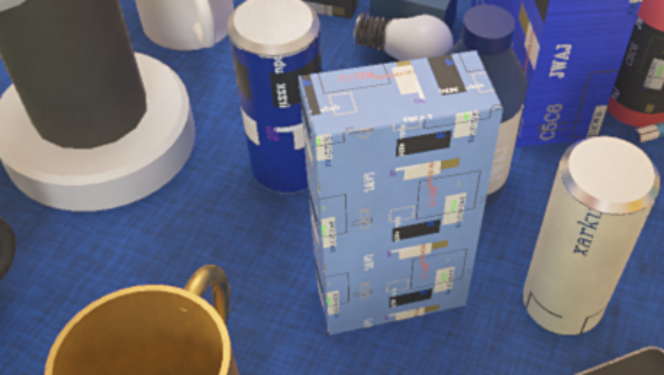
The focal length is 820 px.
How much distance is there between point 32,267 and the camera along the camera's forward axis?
1.800ft

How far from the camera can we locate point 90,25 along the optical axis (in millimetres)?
500

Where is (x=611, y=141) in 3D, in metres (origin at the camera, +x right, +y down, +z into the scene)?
(0.149, -0.025, 0.424)

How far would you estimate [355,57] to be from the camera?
66.7cm

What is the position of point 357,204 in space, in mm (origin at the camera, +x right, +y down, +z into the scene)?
(13, 9, 412)

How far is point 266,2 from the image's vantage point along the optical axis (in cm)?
50.0

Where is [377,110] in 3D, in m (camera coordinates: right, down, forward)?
(0.021, -0.035, 0.378)

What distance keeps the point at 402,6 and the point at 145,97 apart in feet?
0.69

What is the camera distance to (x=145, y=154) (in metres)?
0.56

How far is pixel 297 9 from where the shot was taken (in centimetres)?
49.6

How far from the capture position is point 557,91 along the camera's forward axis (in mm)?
559

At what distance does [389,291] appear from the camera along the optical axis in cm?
48.3

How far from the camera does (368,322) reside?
50.6 centimetres
